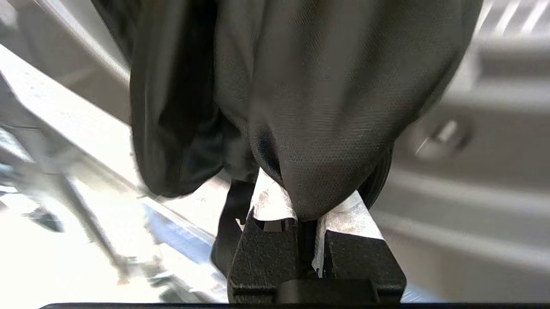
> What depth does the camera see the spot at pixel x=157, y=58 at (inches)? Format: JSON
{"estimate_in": 5}
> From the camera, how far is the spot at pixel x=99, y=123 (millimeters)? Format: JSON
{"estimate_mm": 223}
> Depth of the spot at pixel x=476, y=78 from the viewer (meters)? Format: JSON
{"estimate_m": 0.12}
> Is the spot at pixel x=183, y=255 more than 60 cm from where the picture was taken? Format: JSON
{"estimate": false}
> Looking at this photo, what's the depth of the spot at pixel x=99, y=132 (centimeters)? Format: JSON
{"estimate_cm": 23}
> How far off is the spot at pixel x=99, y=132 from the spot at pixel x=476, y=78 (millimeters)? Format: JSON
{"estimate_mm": 262}
